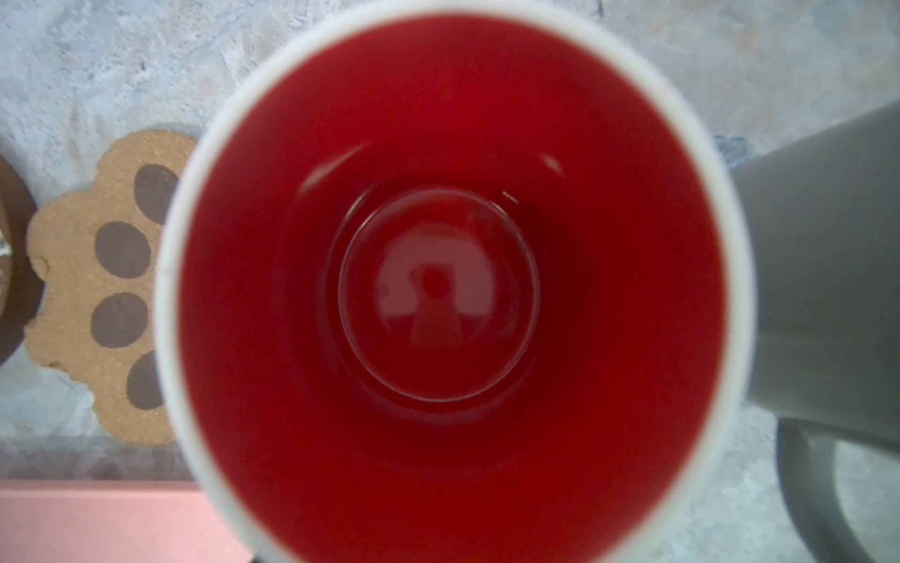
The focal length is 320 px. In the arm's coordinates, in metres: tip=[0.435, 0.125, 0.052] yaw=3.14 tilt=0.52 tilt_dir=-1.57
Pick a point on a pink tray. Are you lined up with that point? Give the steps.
Pink tray: at (63, 521)
Spot straight below the gripper: (432, 418)
Gap right in the picture ≈ -0.153 m
Gap up in the picture ≈ -0.041 m
Picture right, in the arm's axes = (cos(yaw), sin(yaw)) = (cos(3.14), sin(3.14)) = (-1.000, 0.002)
Picture up, in the arm's axes = (-sin(yaw), cos(yaw)) = (-0.002, -1.000)
Move = gap right * picture right + gap up * picture up = -0.153 * (-1.000, 0.002) + (-0.041) * (-0.002, -1.000) = (0.153, 0.041) m
Goal = tip + move = (0.435, 0.125) + (0.153, 0.041) = (0.588, 0.166) m
Length of the move = sqrt(0.153^2 + 0.041^2) = 0.158 m
Lined up (within 0.02 m)? 0.158 >= 0.02, so no
